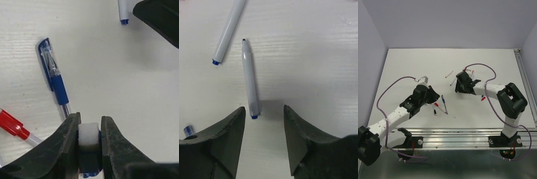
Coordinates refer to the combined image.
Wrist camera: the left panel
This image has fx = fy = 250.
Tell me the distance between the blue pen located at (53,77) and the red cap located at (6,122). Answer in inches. ~2.3 inches.
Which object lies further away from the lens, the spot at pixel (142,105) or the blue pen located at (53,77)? The spot at pixel (142,105).
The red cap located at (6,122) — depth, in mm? ~216 millimeters.
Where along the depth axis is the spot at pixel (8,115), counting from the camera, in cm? ~21.8 centimeters.
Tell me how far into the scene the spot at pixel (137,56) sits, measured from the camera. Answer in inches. ~12.2 inches.
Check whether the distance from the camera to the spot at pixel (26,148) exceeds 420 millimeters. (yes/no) No.
